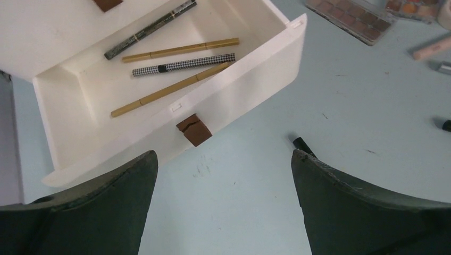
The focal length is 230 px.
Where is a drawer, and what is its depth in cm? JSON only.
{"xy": [86, 86], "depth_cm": 30.0}
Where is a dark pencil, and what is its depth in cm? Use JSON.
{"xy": [143, 34], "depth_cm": 30.1}
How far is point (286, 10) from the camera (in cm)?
37.9
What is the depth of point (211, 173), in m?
0.317
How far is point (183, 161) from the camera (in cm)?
33.2
